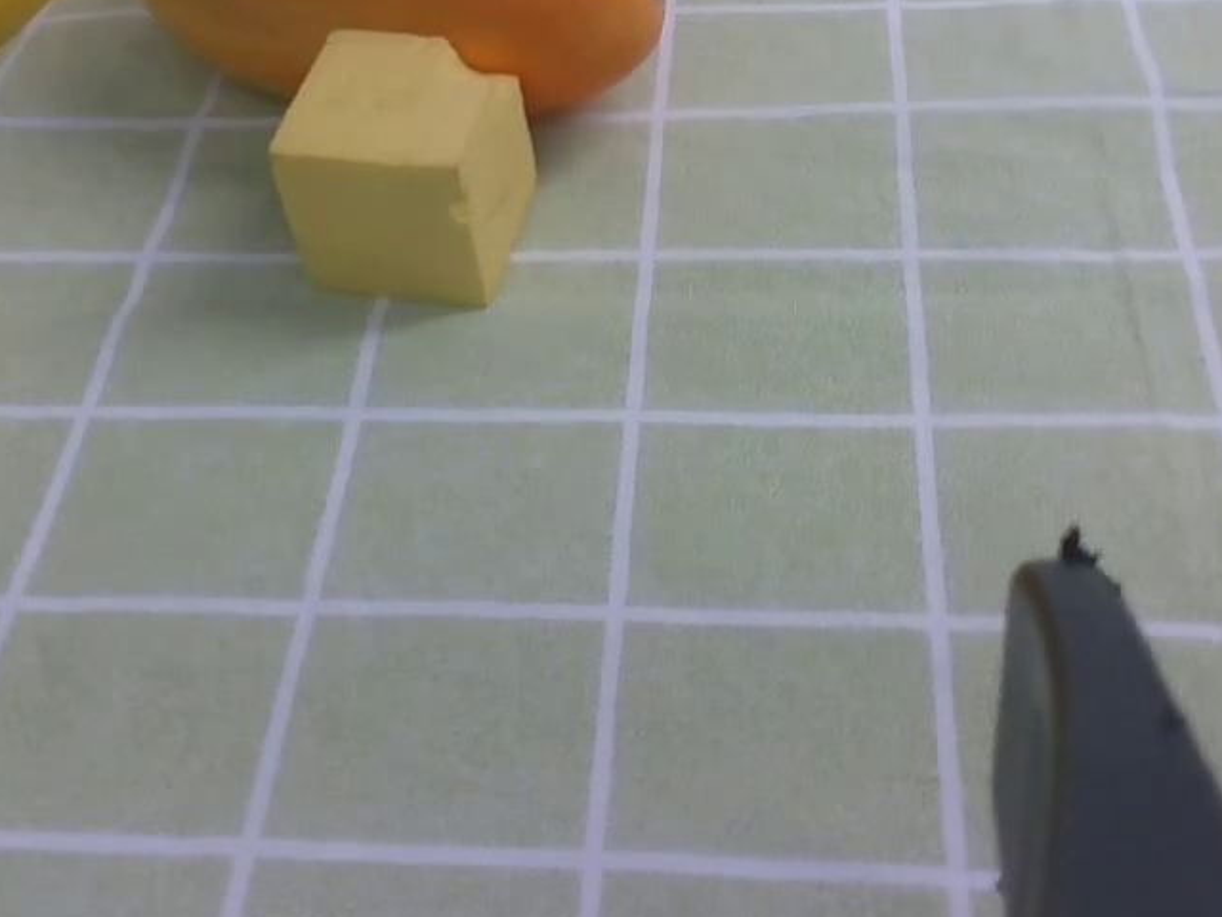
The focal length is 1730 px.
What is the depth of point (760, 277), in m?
0.320
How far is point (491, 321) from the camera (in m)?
0.319
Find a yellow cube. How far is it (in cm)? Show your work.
Pixel: (400, 149)
Opposite edges: (389, 296), (417, 38)
Apparent span = √((417 - 389)² + (296 - 38)²) = 260 px
Real span ≈ 4.8 cm
Distance = focal length · real span / apparent span = 1730 · 4.8 / 260 = 31.9 cm
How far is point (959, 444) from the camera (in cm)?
28.7
